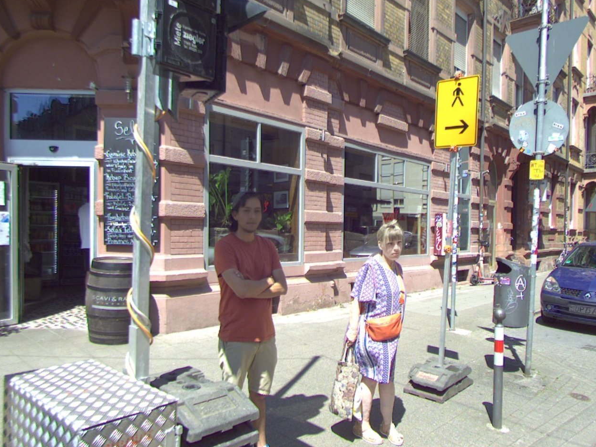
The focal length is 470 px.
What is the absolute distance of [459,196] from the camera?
12.7m

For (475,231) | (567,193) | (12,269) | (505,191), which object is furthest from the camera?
(567,193)

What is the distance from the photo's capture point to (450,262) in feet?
40.0

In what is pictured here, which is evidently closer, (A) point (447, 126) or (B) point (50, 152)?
(A) point (447, 126)

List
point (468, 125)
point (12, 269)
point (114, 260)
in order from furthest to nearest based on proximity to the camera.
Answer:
point (12, 269) → point (468, 125) → point (114, 260)

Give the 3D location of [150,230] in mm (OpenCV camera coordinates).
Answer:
(-1903, 86, 6125)

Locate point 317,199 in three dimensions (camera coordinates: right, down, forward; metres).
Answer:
(0.35, -0.42, 8.42)

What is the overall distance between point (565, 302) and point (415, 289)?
368cm

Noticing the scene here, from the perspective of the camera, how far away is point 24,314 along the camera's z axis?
6.90 metres

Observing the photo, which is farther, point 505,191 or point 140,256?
point 505,191

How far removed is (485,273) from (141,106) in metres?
12.2

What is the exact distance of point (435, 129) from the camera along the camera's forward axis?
4.42m

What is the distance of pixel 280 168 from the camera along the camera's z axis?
7.72 m

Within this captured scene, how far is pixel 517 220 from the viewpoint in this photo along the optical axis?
15.3 meters

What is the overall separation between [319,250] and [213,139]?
18.5 feet

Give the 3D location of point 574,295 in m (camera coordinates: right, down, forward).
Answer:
(4.29, 1.07, 7.25)

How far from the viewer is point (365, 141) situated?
31.4ft

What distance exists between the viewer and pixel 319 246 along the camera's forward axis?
8.41 metres

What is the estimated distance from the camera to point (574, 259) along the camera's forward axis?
8.04 m

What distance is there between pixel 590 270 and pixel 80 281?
757cm

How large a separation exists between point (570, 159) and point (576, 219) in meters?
2.49

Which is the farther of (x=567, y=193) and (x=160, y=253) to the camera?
(x=567, y=193)

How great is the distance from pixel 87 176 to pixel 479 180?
35.5 feet
